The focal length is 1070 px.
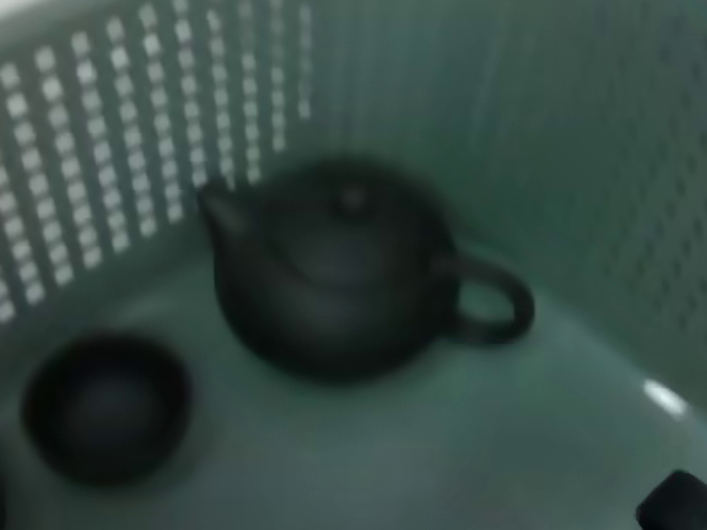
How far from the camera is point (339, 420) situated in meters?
0.353

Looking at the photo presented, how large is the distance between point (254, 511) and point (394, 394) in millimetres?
60

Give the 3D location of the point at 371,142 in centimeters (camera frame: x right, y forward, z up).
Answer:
(0.6, 37.1, 4.2)

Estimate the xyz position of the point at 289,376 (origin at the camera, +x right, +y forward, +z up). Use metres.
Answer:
(-0.021, 0.361, -0.037)

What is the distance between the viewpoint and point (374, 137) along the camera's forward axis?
1.212ft

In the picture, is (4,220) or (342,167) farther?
(342,167)

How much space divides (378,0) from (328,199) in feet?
0.228

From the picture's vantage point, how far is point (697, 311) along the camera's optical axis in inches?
12.91

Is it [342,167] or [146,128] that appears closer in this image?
[146,128]

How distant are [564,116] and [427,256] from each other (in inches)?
2.56

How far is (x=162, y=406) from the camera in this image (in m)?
0.345

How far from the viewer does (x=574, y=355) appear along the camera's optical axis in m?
0.372

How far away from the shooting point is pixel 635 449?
35.2 cm

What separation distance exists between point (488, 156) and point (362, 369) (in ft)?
0.269

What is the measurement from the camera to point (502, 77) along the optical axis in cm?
33.0

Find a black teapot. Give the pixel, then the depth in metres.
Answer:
[339, 272], 0.341 metres

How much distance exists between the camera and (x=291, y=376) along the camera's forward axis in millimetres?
361
